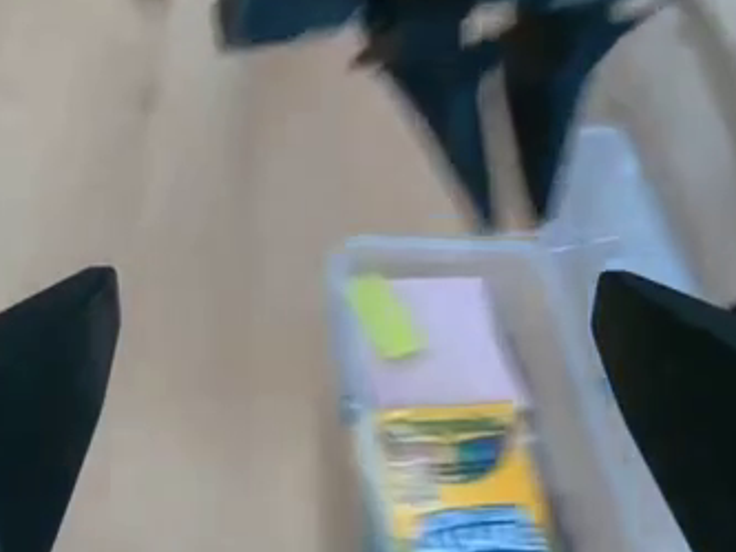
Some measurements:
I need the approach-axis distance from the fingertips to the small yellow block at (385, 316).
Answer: approximately 23.2 cm
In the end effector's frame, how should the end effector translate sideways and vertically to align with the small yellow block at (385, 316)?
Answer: right: 4.3 cm, down: 13.7 cm
